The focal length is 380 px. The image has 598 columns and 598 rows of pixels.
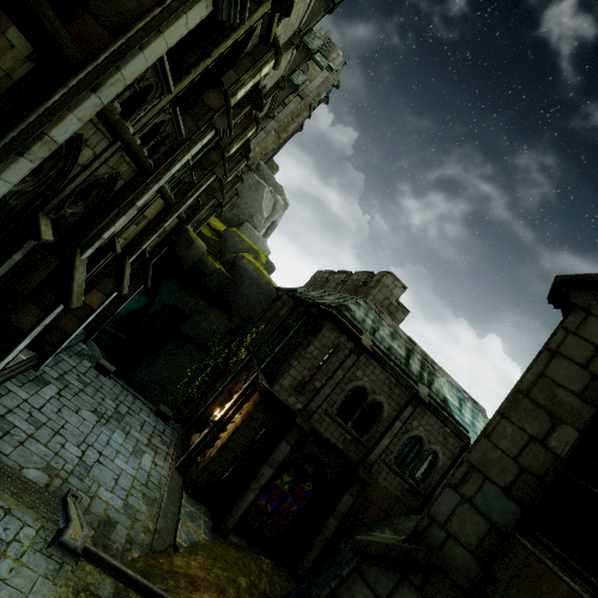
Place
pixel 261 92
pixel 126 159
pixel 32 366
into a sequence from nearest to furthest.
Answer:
pixel 126 159
pixel 261 92
pixel 32 366

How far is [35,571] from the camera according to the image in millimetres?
7204

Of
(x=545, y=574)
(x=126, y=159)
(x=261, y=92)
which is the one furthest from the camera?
(x=261, y=92)

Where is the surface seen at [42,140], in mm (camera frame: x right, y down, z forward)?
(-3555, -2220, 5411)

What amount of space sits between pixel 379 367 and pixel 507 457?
13.2 meters

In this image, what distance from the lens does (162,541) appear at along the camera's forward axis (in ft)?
44.8

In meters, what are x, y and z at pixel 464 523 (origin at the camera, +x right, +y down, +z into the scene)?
(1.86, 2.49, 4.38)

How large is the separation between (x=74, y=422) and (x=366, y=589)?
14540mm

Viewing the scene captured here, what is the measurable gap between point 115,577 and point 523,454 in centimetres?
814

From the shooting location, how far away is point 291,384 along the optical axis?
667 inches

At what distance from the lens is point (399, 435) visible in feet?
59.2

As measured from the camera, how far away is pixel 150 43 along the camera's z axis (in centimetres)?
553

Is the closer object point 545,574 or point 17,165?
point 545,574

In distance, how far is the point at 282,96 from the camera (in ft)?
114

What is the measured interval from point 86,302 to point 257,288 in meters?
14.0

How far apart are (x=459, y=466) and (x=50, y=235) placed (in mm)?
8935

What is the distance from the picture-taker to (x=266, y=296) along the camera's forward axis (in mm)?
29228

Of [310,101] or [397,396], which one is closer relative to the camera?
[397,396]

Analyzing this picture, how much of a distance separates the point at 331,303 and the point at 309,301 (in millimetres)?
1060

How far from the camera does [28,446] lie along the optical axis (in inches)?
504

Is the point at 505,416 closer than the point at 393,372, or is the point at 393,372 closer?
the point at 505,416

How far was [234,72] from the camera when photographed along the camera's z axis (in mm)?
11294

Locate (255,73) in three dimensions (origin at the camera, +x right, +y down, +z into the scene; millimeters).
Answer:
(-1328, -7049, 11567)
